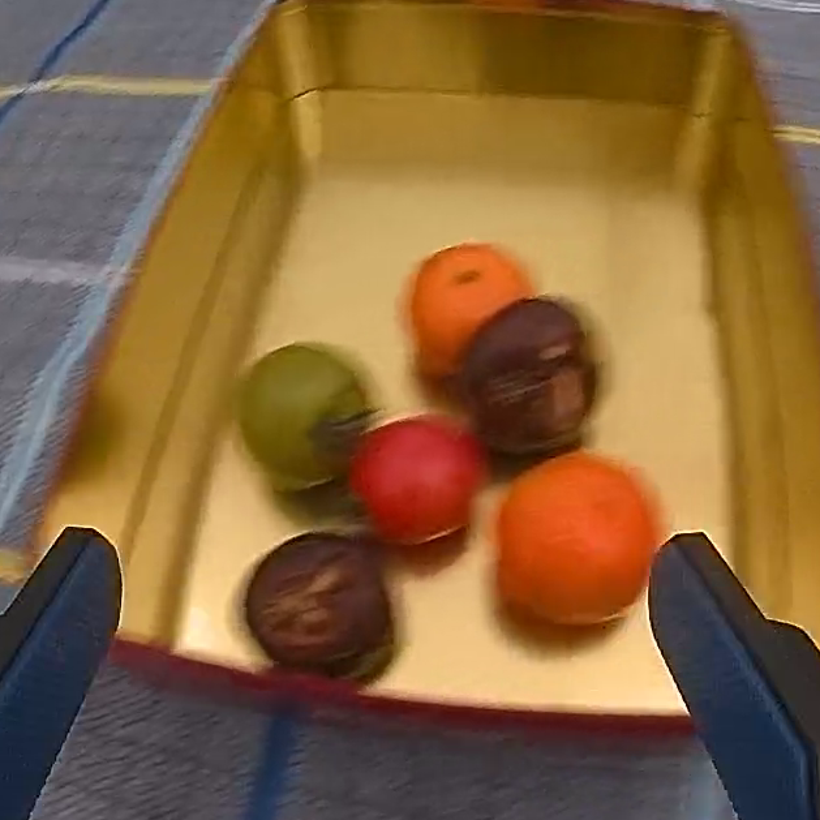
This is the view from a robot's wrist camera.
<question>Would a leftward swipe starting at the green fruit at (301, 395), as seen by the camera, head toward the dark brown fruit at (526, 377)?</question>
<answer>no</answer>
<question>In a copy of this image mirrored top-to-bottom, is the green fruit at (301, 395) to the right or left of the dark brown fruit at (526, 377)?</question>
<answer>left</answer>
